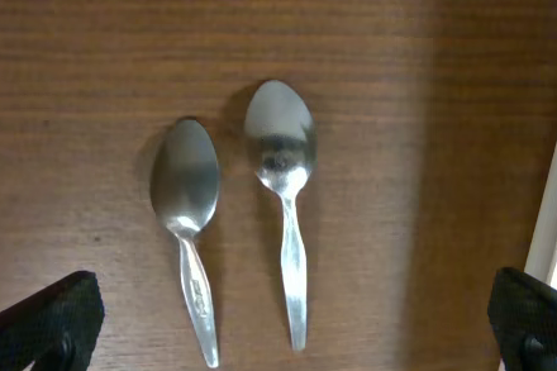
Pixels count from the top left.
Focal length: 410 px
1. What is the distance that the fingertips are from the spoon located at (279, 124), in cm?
approx. 8 cm
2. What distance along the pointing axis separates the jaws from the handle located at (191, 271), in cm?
approx. 7 cm
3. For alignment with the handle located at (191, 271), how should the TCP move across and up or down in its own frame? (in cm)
5 cm left; 6 cm down
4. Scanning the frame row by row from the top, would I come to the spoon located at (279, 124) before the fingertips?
yes
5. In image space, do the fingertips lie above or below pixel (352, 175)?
below
